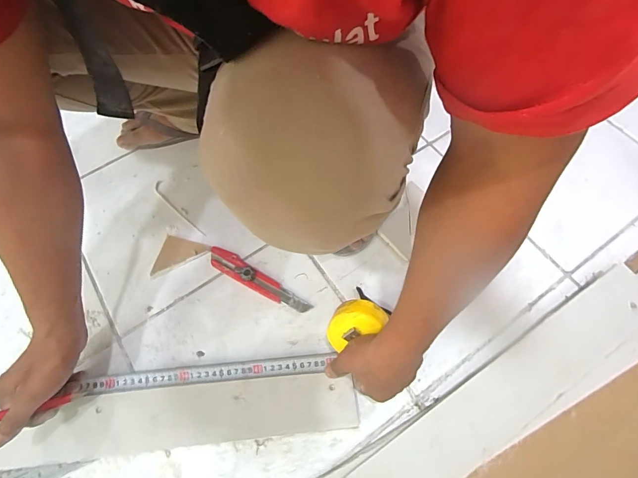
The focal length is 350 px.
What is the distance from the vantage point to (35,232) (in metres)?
0.333

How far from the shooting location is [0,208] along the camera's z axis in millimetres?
308

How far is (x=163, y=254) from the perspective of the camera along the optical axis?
1.745 feet

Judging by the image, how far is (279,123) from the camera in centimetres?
18.3

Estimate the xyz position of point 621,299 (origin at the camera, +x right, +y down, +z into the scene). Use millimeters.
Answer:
(400, 79, 491)

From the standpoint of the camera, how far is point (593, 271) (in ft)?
1.794

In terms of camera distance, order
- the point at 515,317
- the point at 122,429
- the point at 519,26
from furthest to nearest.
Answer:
the point at 515,317 > the point at 122,429 > the point at 519,26

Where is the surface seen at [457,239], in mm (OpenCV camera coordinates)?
(105, 0, 276)

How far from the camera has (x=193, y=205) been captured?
1.886ft

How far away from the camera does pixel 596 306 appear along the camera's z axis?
1.609 feet

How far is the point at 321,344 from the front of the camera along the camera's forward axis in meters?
0.496

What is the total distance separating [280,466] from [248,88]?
0.441m

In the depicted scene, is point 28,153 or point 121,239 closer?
point 28,153

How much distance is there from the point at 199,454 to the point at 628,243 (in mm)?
681

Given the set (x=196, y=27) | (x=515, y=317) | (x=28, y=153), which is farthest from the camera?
(x=515, y=317)

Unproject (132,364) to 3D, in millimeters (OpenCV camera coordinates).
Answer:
(-259, 172, 476)

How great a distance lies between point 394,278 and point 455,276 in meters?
0.244

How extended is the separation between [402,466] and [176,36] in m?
0.550

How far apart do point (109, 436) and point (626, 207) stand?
82.9cm

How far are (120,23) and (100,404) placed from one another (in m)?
0.452

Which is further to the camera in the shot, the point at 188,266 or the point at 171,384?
the point at 188,266

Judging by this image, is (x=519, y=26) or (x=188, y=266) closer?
(x=519, y=26)

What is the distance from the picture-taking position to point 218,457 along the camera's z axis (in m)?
0.440
